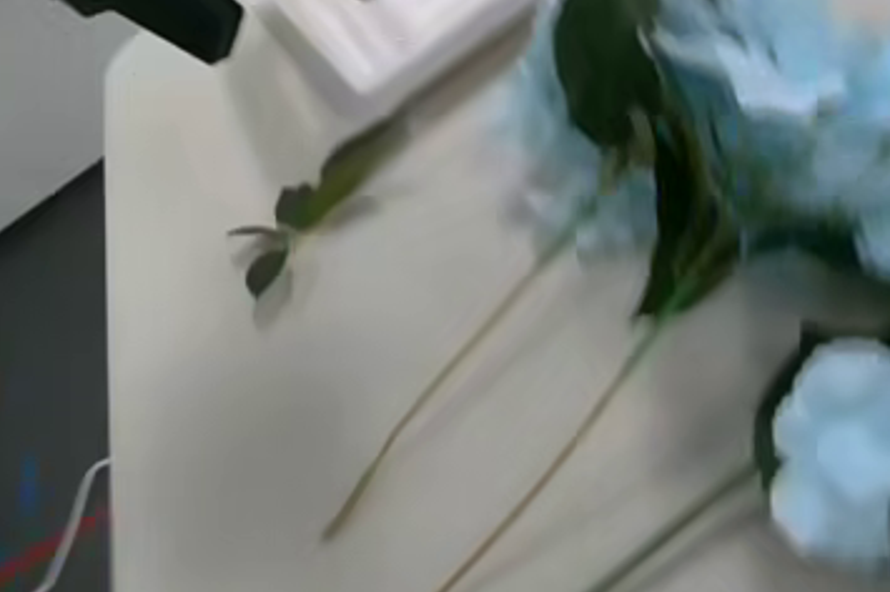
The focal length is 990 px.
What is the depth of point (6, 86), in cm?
244.0
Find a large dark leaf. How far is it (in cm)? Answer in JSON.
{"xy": [602, 66], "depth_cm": 41.3}
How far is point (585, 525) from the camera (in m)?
0.39
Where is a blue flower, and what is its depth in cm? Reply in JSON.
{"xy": [863, 452], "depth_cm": 24.9}
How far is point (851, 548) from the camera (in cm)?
25.8
